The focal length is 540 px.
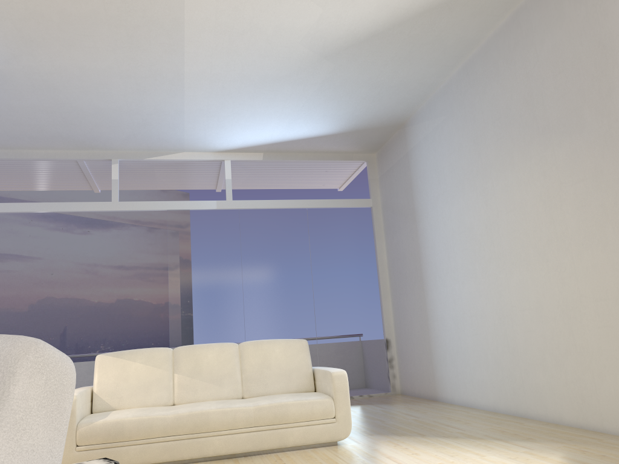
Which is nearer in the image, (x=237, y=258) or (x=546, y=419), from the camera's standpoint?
(x=546, y=419)

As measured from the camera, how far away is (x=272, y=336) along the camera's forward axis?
7.38 meters

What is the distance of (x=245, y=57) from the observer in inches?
207

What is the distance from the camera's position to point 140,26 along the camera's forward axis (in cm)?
464

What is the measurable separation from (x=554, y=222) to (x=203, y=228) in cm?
467

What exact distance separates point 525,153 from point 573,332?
5.16ft

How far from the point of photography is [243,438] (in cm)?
402

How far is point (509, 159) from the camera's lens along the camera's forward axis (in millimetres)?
4922

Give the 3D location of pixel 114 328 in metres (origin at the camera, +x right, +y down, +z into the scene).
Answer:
(-4.51, 2.23, 12.39)

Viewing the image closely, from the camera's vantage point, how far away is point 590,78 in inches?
155

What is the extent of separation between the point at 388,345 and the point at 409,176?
8.00 feet

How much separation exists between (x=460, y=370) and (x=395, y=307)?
1.89 meters

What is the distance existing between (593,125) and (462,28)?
1.72 meters

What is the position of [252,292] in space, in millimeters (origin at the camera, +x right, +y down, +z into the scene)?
(-793, 835, 7442)

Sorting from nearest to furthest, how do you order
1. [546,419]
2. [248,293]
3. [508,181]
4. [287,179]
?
1. [546,419]
2. [508,181]
3. [248,293]
4. [287,179]

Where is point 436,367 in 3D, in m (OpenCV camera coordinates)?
(1.53, 1.63, 6.47)

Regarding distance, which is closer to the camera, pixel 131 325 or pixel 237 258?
pixel 237 258

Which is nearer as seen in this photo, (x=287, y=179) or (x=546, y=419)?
(x=546, y=419)

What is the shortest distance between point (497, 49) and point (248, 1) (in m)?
2.38

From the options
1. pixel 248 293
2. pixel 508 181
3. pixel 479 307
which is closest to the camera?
pixel 508 181

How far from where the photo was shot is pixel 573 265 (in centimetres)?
416

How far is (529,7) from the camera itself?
459 centimetres

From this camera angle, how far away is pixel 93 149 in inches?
287
